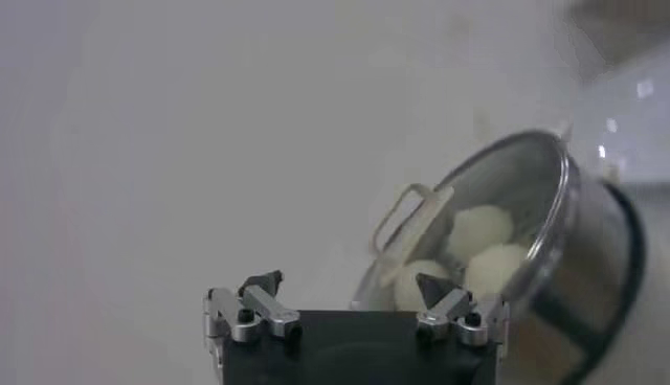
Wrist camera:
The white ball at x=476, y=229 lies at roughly 43 centimetres from the camera.
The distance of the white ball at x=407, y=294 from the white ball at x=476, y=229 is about 12 centimetres.
